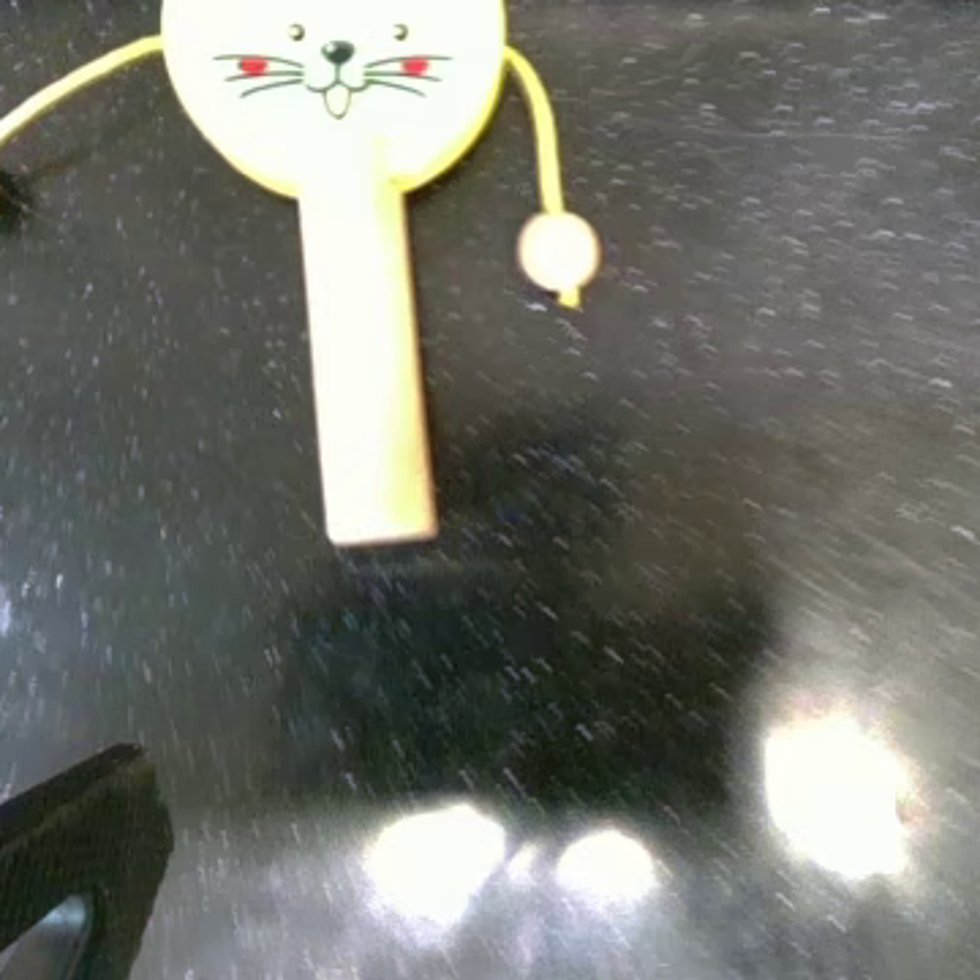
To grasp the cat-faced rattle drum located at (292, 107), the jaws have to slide left.
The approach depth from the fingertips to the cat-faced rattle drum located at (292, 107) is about 0.078 metres.
